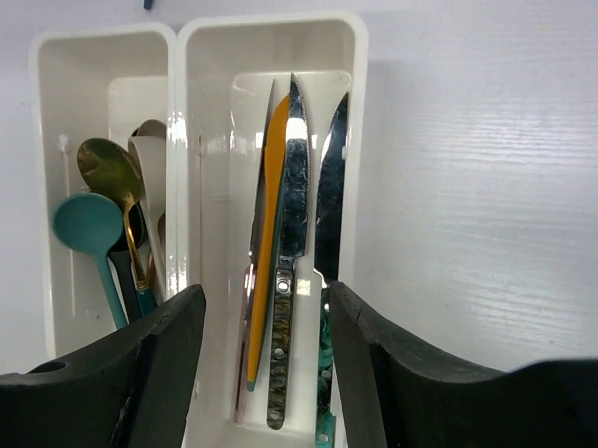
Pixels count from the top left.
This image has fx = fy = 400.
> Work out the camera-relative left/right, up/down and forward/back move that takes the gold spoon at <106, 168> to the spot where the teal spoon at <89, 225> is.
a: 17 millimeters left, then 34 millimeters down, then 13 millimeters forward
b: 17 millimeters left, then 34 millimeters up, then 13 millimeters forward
a
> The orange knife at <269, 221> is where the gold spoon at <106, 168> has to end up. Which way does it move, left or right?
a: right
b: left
a
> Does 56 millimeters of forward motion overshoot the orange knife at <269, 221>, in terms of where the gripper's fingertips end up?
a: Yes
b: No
b
